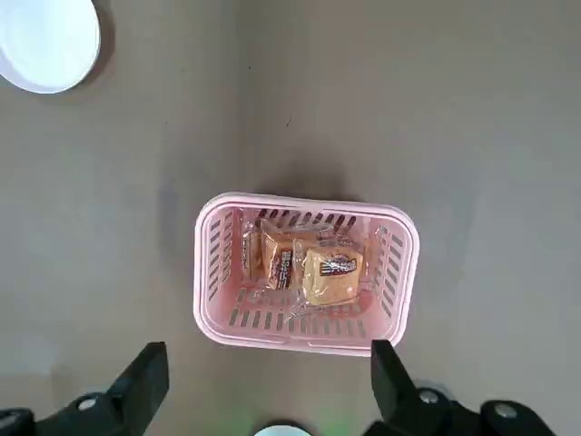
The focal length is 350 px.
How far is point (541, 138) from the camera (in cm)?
53.5
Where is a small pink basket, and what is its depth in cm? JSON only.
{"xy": [212, 272], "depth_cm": 47.5}
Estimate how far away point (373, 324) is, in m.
0.496
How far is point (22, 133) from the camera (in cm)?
56.2
